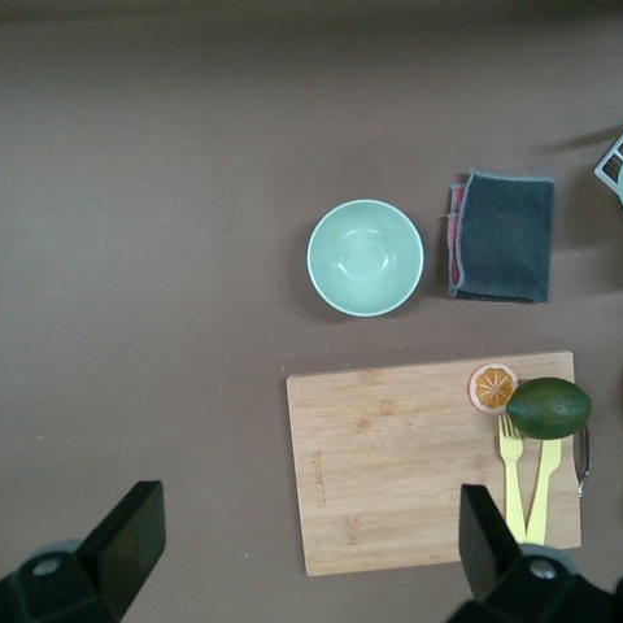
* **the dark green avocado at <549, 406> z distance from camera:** 52.0cm
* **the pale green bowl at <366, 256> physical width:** 12.2cm
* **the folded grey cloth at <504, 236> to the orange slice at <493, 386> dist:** 16.9cm
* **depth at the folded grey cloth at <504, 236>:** 55.8cm
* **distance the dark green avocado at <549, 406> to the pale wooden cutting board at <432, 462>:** 14.7cm
